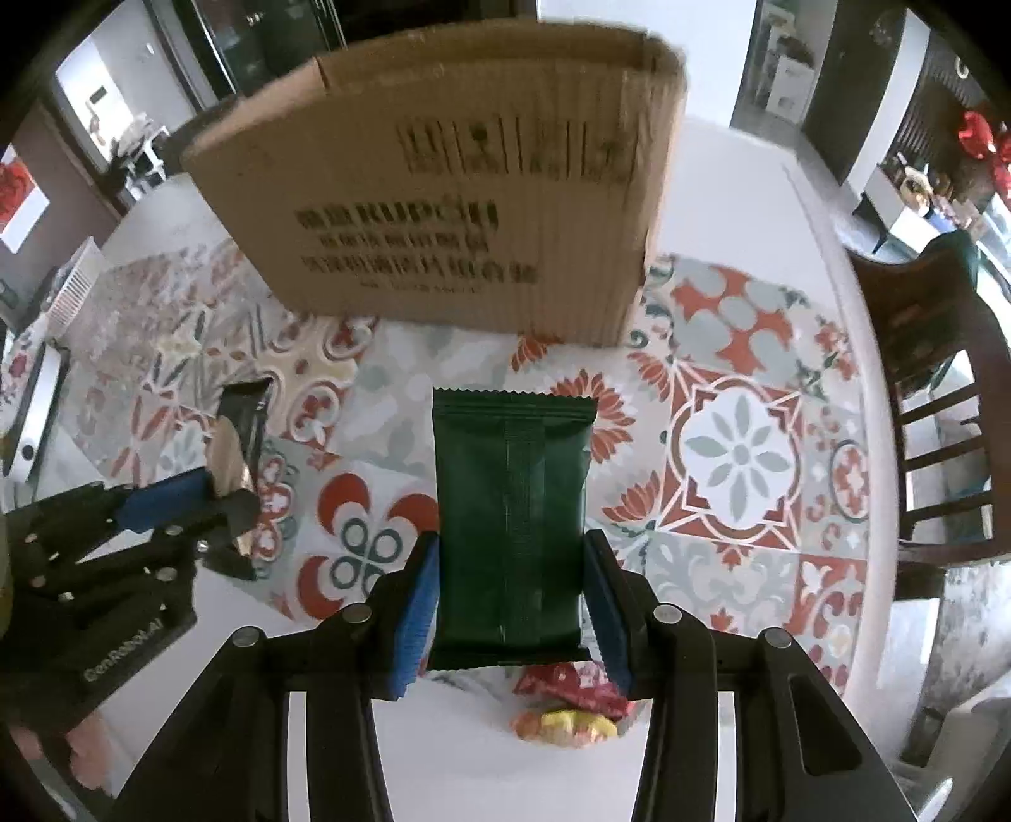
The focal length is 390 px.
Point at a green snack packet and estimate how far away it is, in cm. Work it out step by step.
Position in the image: (510, 454)
Edges: (440, 528), (582, 534)
Apparent size = √((582 − 440)² + (534 − 528)²) = 142 px
Real size ≈ 4.2 cm
Distance from the camera = focal length × real size / apparent size = 390 × 4.2 / 142 = 11.5 cm
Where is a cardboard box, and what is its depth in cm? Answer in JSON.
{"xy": [475, 175], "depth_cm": 11.7}
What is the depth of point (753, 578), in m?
0.16
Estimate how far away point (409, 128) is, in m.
0.10
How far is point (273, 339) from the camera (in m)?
0.24
